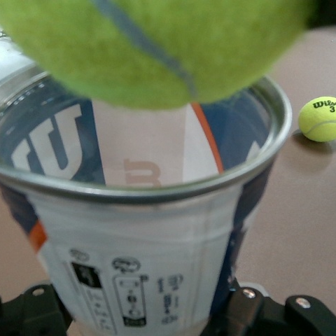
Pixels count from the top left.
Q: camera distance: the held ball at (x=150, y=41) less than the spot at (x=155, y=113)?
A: Yes
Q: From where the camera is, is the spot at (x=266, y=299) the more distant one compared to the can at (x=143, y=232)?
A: Yes
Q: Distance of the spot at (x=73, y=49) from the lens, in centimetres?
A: In this image, the depth of the spot at (x=73, y=49) is roughly 6.1 centimetres.
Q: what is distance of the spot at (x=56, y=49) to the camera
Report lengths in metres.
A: From the lens, the spot at (x=56, y=49) is about 0.061 metres away.
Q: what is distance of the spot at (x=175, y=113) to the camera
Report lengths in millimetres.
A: The estimated depth of the spot at (x=175, y=113) from the camera is 133 millimetres.
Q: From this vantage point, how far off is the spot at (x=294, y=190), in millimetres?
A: The camera sees the spot at (x=294, y=190) at a depth of 337 millimetres.
